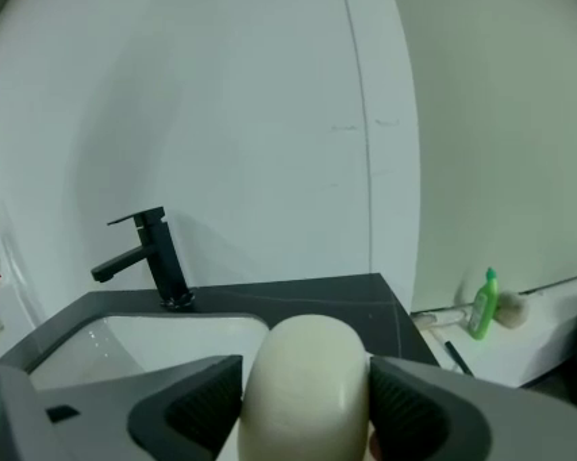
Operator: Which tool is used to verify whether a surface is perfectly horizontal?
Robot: A spirit level
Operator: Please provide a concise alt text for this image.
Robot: A gripper grasps a rounded object beside a washbasin.
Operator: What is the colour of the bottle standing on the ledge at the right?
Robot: The bottle is green.
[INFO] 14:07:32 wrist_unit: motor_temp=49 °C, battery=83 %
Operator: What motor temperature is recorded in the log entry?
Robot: The recorded motor temperature is 49 °C.
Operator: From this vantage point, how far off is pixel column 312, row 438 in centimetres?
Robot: 5.4 centimeters
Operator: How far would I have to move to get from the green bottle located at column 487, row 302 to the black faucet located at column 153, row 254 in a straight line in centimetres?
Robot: 81.7 centimeters
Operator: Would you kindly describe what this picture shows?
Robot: The picture shows a gripper holding a smooth, pale, rounded object in front of a sink with a faucet set in a dark countertop, with a bottle and a few other items on a ledge to the right.
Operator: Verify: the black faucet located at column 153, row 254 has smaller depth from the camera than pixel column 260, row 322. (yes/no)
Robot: No
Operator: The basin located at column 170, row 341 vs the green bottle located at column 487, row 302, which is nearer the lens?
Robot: The basin
